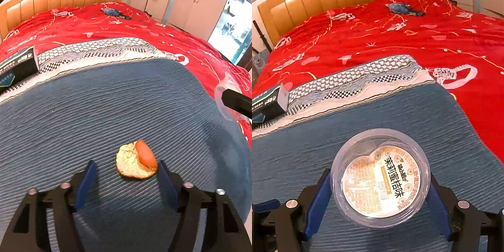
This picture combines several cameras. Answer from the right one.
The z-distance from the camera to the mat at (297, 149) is 27.1 centimetres.
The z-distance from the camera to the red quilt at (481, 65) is 34.8 centimetres.
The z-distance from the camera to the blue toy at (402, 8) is 95.0 centimetres.
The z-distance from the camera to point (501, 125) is 21.8 centimetres.
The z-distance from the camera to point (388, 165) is 10.5 centimetres.
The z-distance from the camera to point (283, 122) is 34.7 centimetres.
